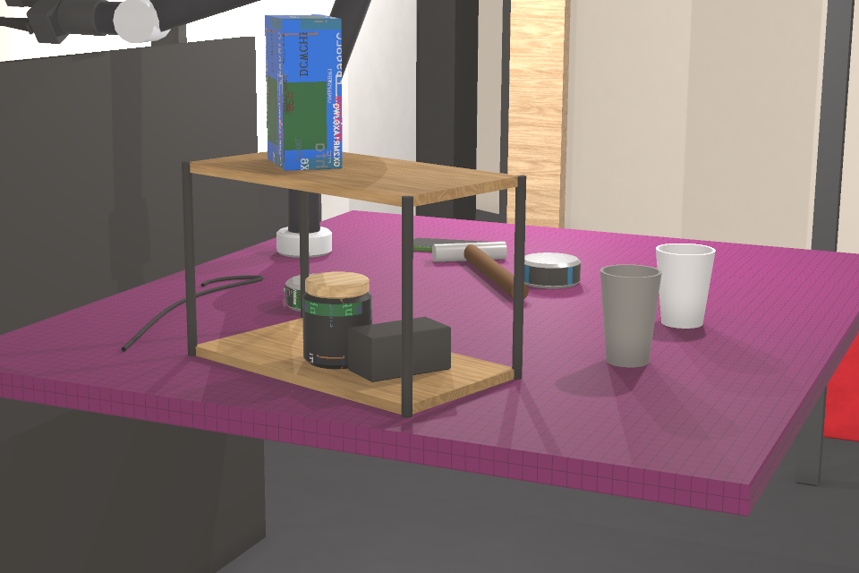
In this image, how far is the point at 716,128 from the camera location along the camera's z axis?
5.24m

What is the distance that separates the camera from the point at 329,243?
7.318ft

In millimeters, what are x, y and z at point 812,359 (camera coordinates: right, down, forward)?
(442, 84, 1681)

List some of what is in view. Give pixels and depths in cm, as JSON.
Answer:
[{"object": "box", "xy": [303, 91], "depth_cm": 156.1}, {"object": "block", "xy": [384, 348], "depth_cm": 154.3}]

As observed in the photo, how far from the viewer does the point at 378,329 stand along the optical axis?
157.1 centimetres

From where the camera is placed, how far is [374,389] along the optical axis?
4.993 feet

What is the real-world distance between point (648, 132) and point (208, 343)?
158.46 inches

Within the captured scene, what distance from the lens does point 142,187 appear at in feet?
7.72

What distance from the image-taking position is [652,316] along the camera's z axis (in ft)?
5.37

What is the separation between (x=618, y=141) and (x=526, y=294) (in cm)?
379.1

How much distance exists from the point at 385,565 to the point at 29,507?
0.78 meters

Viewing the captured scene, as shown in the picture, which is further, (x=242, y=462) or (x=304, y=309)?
(x=242, y=462)

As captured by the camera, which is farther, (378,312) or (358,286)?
(378,312)

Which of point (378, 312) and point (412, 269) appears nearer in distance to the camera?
point (412, 269)

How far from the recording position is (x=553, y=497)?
3.06m

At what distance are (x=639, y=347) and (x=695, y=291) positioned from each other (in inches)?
7.70

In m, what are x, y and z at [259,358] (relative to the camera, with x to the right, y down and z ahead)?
(-0.191, 0.081, 1.631)

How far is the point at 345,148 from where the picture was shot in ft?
11.68
